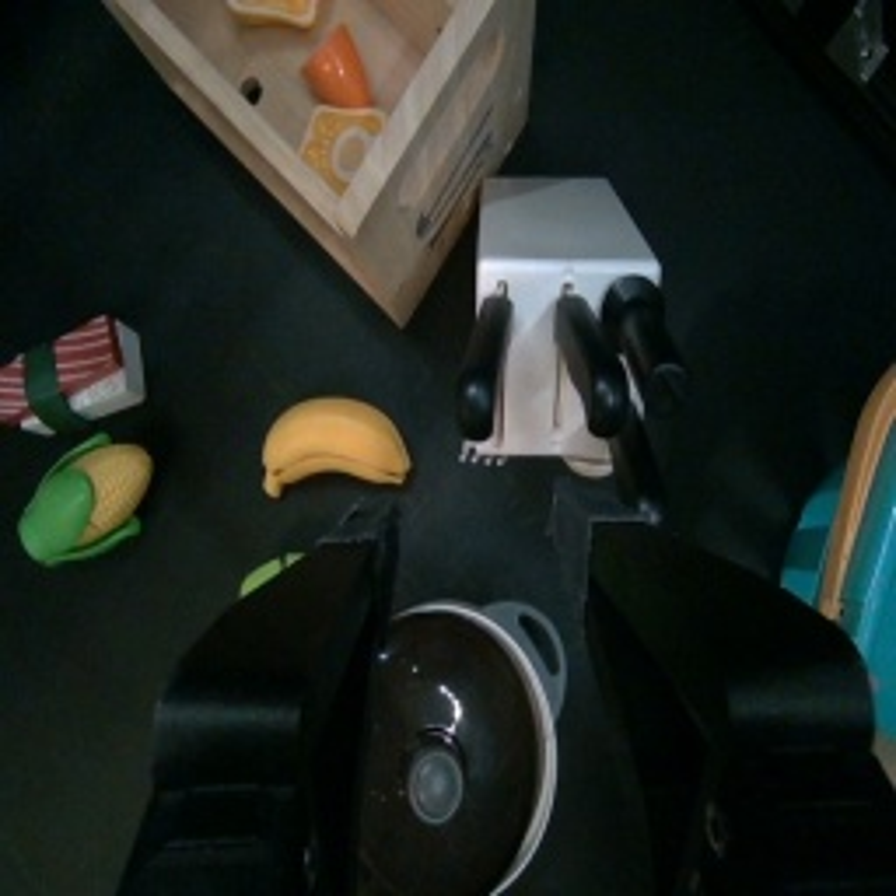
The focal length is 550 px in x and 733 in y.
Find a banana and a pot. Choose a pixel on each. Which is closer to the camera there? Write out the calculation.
Banana: pixel (334, 446), depth ~ 31.4 cm
Pot: pixel (456, 754), depth ~ 25.2 cm
Compare the depths: 25.2 < 31.4
Closer to the camera: pot
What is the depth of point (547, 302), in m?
0.207
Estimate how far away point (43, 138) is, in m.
0.378
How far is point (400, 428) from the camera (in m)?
0.339
